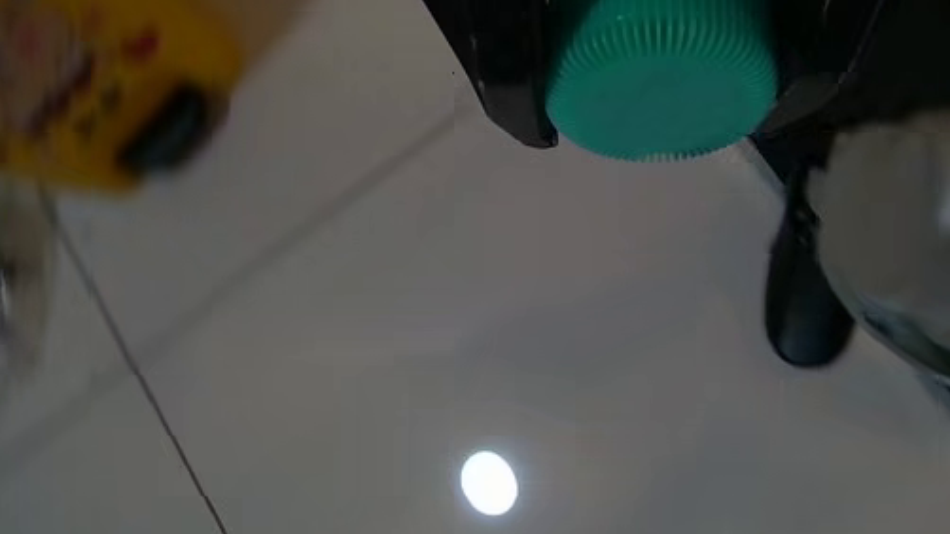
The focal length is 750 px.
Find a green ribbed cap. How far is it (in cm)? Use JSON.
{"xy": [665, 57], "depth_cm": 7.8}
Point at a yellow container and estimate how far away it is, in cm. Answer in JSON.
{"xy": [103, 72], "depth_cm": 50.4}
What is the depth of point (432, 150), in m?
0.63
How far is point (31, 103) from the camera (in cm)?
47.1
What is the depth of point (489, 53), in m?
0.08
